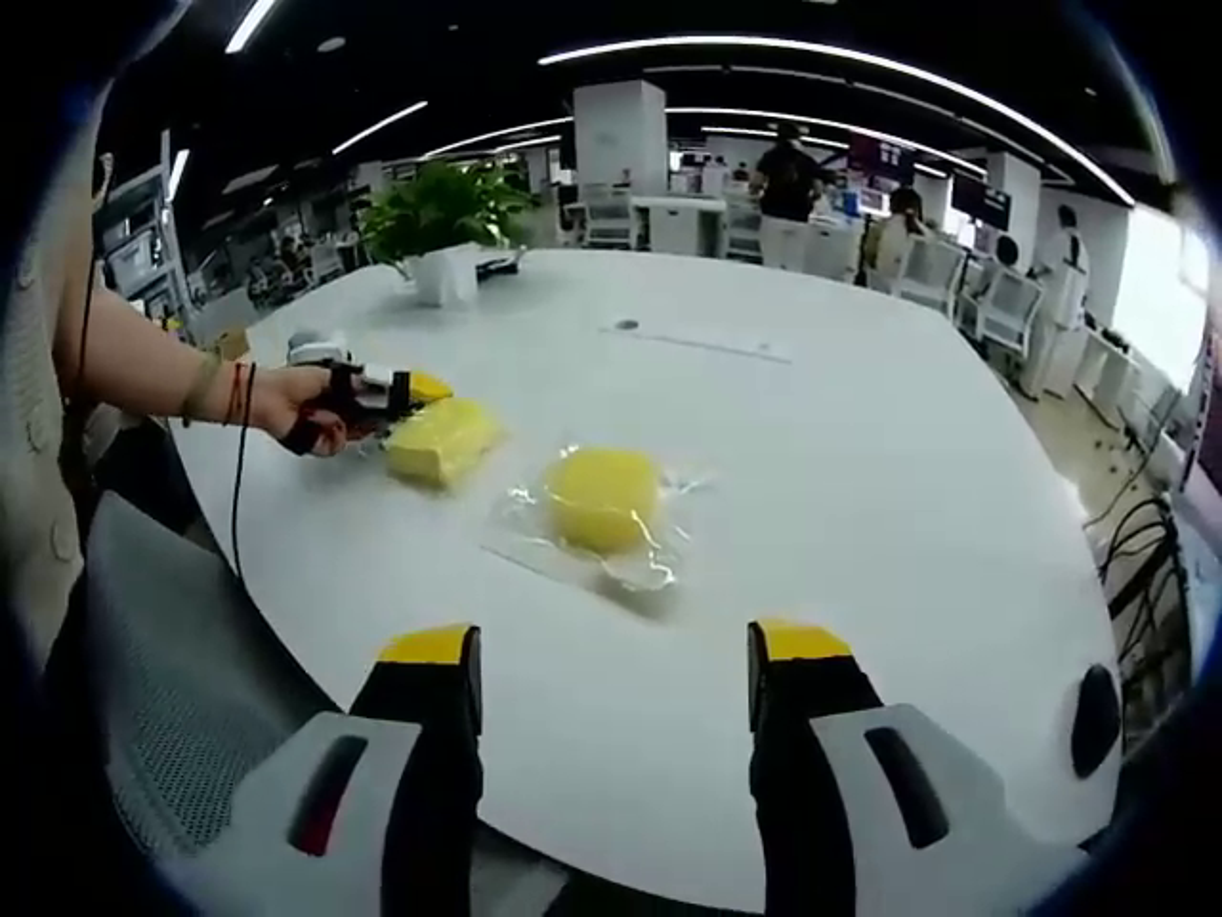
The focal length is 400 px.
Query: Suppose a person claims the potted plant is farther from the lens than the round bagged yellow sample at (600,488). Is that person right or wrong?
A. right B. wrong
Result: A
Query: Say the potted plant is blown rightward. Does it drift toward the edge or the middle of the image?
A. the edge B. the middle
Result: B
